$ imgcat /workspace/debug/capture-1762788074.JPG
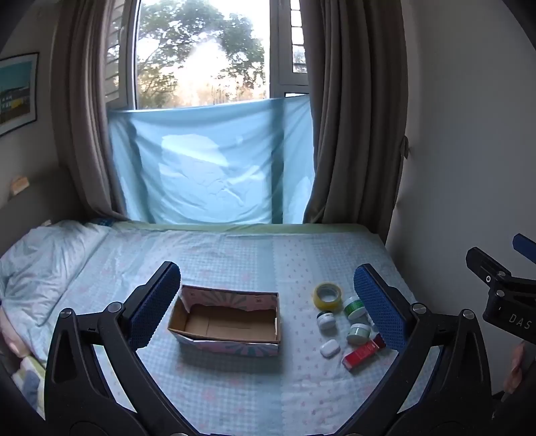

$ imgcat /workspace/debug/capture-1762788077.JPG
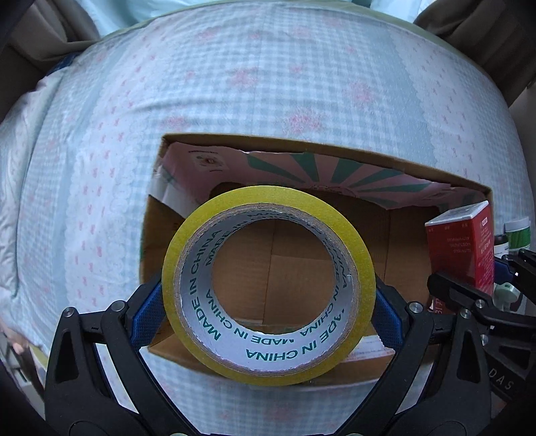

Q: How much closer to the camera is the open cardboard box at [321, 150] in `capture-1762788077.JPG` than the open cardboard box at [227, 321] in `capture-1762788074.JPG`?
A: 454 mm.
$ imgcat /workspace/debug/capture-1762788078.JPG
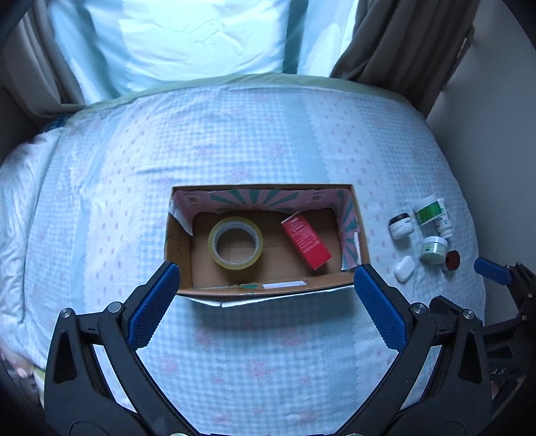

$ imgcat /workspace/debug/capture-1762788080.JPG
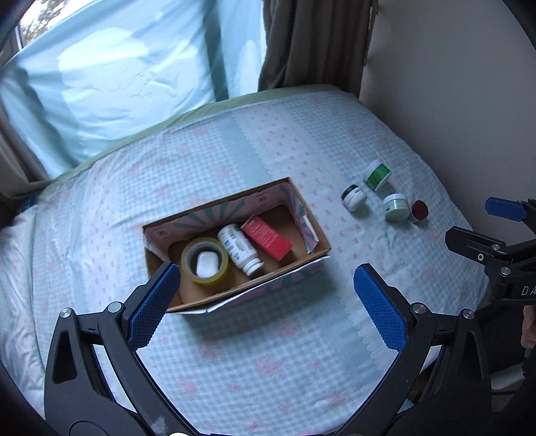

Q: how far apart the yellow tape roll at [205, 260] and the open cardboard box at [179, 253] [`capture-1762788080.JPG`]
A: ~68 mm.
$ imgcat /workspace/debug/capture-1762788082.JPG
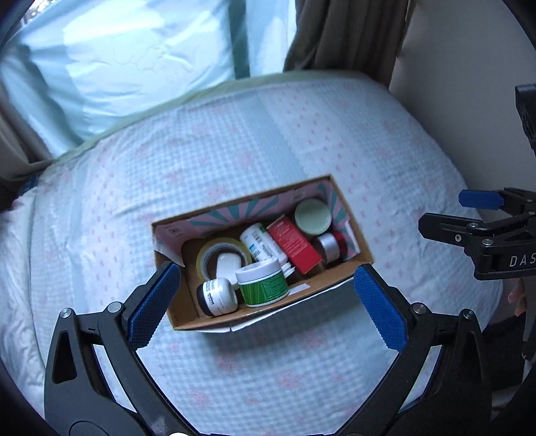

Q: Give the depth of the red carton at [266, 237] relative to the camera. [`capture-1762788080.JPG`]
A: ~407 mm.
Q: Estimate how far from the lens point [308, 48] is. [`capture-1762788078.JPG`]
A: ~710 mm.
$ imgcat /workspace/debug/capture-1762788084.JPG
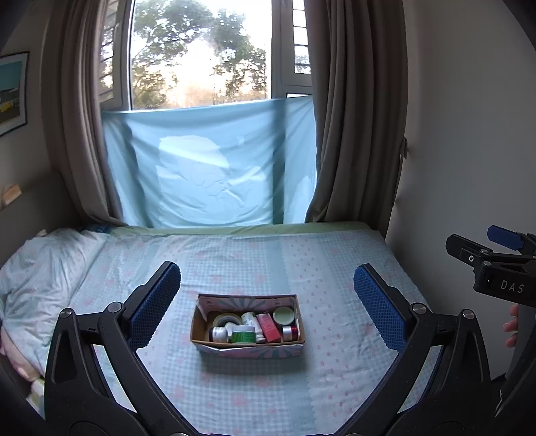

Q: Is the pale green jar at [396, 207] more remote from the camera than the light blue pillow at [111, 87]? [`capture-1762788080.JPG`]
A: No.
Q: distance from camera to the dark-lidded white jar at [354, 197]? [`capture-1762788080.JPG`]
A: ~449 mm.
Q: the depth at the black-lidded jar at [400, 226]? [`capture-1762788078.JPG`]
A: ~377 mm.
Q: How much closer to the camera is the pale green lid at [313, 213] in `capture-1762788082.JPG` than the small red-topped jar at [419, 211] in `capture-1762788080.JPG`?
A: 64 mm.
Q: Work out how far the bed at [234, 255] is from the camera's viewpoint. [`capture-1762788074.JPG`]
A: ~873 mm.
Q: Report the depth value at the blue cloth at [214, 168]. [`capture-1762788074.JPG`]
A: ~1199 mm.
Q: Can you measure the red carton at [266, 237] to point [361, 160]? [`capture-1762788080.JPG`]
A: ~371 mm.
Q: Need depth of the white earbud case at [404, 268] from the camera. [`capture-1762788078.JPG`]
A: ~370 mm.
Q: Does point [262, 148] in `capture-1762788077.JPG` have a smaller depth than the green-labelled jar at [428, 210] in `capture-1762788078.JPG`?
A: Yes.
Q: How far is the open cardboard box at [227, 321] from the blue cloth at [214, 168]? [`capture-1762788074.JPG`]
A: ~880 mm.
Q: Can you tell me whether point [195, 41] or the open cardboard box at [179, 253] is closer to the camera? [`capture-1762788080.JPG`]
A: The open cardboard box at [179, 253].
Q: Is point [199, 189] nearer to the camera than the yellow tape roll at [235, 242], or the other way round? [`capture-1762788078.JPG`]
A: Point [199, 189].
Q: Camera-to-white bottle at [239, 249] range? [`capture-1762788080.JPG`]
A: ~389 mm.
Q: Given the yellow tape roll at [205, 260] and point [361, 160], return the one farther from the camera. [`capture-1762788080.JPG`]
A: Point [361, 160].
